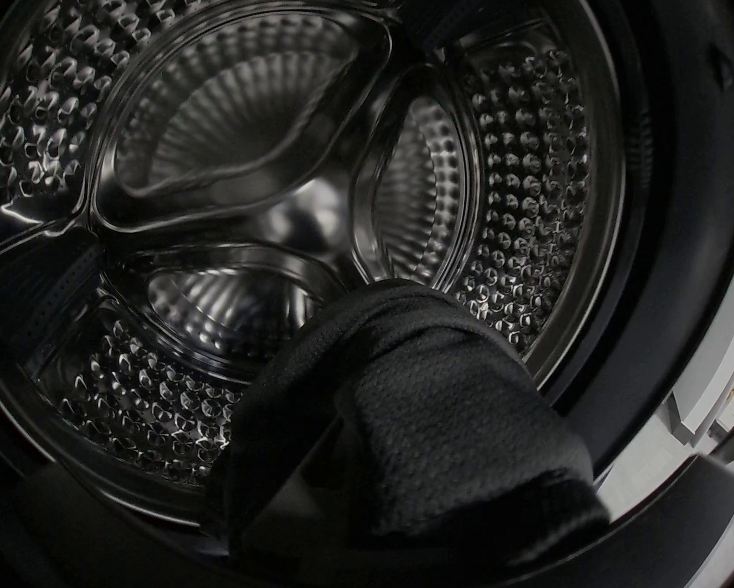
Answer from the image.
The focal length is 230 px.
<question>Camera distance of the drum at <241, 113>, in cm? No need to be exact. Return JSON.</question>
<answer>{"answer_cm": 17}</answer>
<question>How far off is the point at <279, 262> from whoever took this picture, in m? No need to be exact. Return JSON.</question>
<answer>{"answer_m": 0.24}</answer>
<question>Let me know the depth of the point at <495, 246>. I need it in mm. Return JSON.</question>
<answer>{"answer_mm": 292}</answer>
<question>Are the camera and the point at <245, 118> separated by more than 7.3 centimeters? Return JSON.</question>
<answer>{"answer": true}</answer>
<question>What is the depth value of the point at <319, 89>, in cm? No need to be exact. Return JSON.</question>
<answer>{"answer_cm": 18}</answer>
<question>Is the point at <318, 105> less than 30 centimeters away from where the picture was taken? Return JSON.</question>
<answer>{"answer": true}</answer>
